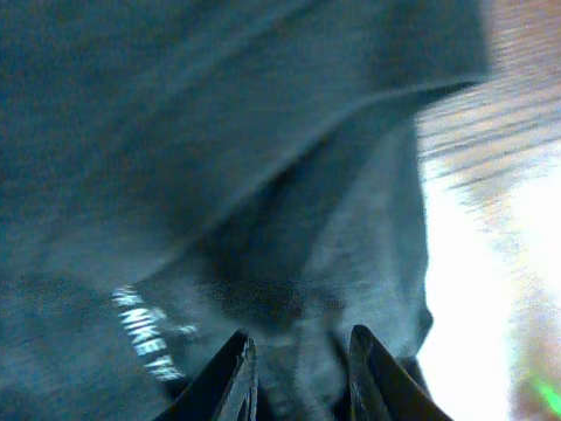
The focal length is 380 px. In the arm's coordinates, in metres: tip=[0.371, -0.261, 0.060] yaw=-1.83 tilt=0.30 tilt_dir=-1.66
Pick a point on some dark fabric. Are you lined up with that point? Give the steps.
Dark fabric: pixel (173, 152)
Going straight down, the gripper lands at: (256, 227)
Gap right in the picture ≈ -0.029 m
Gap up in the picture ≈ 0.033 m
Picture right, in the arm's axes = (cos(yaw), sin(yaw)) = (cos(-1.83), sin(-1.83)) = (-0.256, -0.967)
Picture up, in the arm's axes = (-sin(yaw), cos(yaw)) = (0.967, -0.256)
Move = gap right × picture right + gap up × picture up = -0.029 × (-0.256, -0.967) + 0.033 × (0.967, -0.256) = (0.039, 0.020) m
New position = tip + move = (0.371, -0.261) + (0.039, 0.020) = (0.410, -0.241) m
Length of the move = √(0.039² + 0.020²) = 0.044 m
Lined up (within 0.02 m)? 0.044 ≥ 0.02, so no
